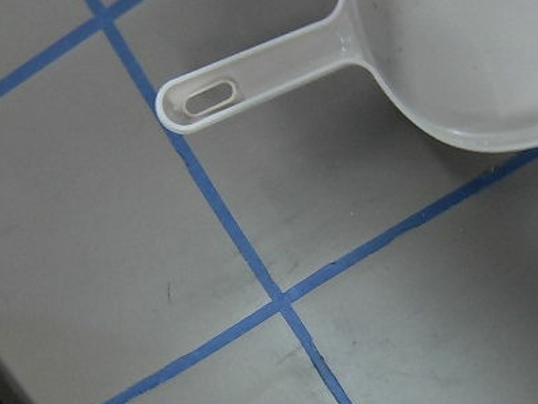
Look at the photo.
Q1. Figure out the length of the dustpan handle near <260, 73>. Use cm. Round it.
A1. 13 cm

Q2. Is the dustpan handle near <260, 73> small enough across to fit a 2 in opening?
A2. yes

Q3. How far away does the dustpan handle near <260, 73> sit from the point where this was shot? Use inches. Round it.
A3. 15 in

